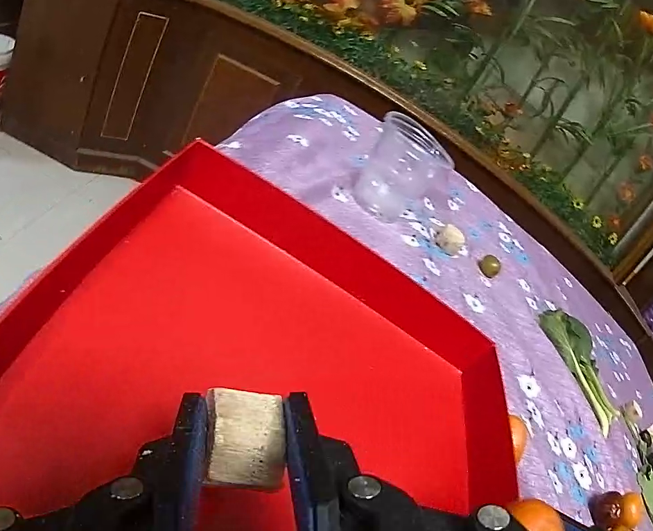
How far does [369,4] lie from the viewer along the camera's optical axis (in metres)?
1.140

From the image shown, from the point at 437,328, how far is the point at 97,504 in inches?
9.52

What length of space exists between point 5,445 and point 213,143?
1421 mm

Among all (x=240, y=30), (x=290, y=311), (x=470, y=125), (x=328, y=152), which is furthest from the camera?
(x=470, y=125)

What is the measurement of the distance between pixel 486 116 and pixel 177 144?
108.1 centimetres

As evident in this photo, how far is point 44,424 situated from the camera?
10.8cm

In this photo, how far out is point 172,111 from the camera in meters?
1.347

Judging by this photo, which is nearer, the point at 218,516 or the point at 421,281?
the point at 218,516

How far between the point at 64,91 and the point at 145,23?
1.246 ft

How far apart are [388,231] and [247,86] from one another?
108.0 centimetres

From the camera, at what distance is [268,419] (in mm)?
110

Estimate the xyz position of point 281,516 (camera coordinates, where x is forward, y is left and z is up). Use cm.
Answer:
(13.9, 1.3, -9.3)

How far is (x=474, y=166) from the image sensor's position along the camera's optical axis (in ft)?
4.276

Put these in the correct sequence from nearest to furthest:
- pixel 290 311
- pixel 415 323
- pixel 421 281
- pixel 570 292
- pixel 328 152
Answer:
pixel 290 311 < pixel 415 323 < pixel 421 281 < pixel 328 152 < pixel 570 292

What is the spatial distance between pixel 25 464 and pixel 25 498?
0.037 ft

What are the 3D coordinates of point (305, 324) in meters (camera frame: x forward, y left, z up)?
(0.221, 0.011, -0.031)

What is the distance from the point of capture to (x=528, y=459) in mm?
267

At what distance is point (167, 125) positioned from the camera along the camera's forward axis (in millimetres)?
1379

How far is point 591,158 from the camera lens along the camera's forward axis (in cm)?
131.7

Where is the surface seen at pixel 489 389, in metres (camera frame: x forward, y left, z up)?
(0.249, -0.106, -0.075)

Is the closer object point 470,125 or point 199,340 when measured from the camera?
point 199,340

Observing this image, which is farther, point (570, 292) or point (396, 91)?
point (396, 91)

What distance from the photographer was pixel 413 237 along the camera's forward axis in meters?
0.410
